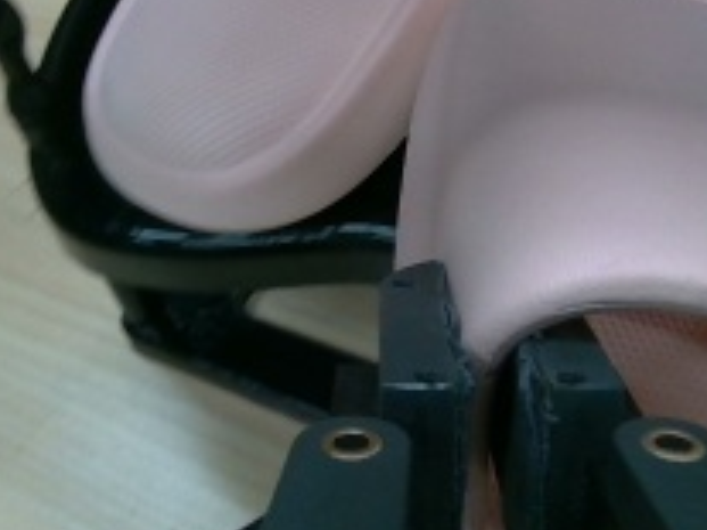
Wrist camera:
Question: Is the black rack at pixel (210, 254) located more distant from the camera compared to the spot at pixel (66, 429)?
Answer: No

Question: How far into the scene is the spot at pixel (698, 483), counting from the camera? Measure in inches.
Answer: 2.4

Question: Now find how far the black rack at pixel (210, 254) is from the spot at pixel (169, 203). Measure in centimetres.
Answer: 1.9

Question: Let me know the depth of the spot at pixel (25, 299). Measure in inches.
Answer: 13.4

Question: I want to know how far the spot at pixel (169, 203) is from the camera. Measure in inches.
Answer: 7.5

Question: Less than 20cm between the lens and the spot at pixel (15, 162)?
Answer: No

